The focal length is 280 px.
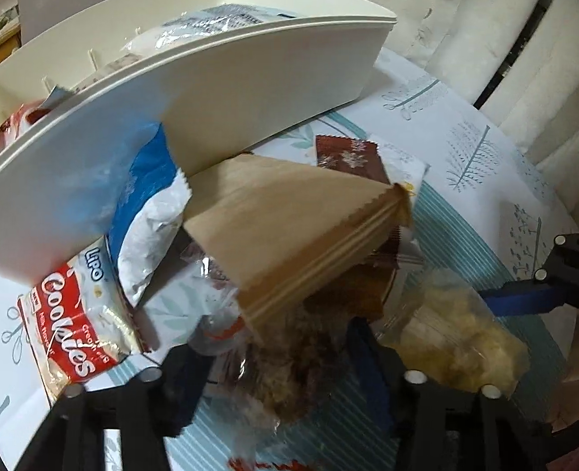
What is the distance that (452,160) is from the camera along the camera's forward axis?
0.20 metres

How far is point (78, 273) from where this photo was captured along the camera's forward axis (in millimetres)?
109

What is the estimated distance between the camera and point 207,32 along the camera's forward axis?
147mm

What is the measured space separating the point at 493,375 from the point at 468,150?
0.21 metres

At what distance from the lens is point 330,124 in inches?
7.77

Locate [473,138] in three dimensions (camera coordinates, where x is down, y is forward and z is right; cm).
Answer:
(-10.3, 22.7, 19.1)

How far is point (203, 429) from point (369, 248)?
107 millimetres

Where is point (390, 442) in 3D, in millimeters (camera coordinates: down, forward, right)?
(102, 103, 53)

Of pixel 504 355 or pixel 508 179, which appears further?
pixel 508 179

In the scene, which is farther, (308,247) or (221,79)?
(221,79)

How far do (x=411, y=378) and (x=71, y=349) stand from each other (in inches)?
5.66

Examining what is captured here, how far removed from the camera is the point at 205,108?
0.12 metres

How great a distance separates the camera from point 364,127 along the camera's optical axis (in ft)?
0.66

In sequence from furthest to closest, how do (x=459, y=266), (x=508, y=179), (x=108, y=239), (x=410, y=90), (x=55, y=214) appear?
(x=410, y=90) > (x=508, y=179) > (x=459, y=266) > (x=108, y=239) > (x=55, y=214)

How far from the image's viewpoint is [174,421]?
58mm

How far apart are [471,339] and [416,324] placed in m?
0.03

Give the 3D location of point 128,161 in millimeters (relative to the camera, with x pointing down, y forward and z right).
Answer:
(-35, 106, -72)

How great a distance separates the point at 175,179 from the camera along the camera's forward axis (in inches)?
3.46

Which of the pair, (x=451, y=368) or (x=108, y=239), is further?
(x=108, y=239)

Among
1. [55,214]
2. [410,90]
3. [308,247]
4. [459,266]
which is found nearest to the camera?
[308,247]

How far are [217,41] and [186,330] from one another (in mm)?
130

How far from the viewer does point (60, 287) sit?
4.08 inches
